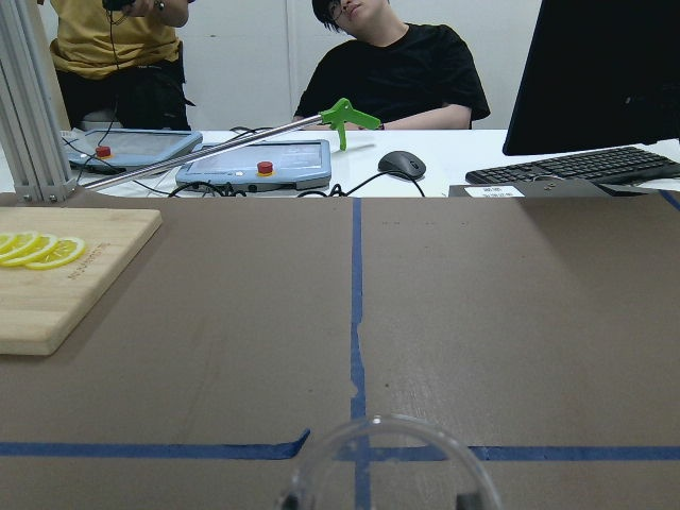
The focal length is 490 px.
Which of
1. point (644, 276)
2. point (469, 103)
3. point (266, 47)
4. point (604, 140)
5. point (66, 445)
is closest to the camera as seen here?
point (66, 445)

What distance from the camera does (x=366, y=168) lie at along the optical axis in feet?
3.43

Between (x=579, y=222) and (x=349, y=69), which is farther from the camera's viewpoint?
(x=349, y=69)

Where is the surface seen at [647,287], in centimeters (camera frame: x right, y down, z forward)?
(28.9, 3.2, 46.3)

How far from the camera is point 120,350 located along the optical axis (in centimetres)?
38.9

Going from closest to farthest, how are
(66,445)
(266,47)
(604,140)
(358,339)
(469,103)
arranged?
1. (66,445)
2. (358,339)
3. (604,140)
4. (469,103)
5. (266,47)

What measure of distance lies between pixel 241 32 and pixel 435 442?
2360mm

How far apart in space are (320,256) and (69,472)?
29.3 cm

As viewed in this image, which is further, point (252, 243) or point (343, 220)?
point (343, 220)

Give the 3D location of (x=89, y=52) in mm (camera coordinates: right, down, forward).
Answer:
(-780, -624, 1521)

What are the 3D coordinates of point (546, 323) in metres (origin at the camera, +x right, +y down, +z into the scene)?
(0.174, 0.059, 0.416)

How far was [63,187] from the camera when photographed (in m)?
0.62

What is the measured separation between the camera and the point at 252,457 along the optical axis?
30.1 cm

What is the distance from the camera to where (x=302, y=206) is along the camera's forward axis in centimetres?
62.6

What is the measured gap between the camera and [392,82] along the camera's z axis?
1.42m

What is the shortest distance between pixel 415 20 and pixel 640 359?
223.6 cm

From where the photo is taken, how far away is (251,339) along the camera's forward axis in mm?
400

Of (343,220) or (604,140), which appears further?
(604,140)

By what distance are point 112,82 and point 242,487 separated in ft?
5.10

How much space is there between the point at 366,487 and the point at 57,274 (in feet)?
1.13

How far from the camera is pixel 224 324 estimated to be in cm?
41.7

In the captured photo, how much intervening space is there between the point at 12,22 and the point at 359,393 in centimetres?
53.7

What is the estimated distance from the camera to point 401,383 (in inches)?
14.02
